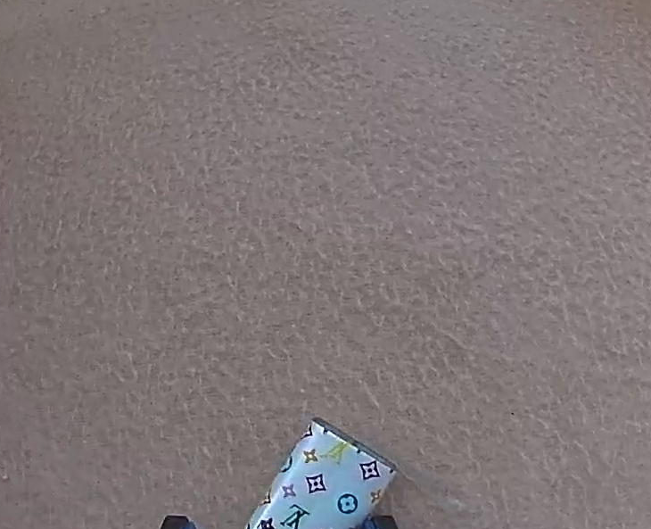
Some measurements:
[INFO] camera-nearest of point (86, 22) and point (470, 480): Point (470, 480)
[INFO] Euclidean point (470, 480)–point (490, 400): 0.8 in
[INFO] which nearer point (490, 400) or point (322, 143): Point (490, 400)
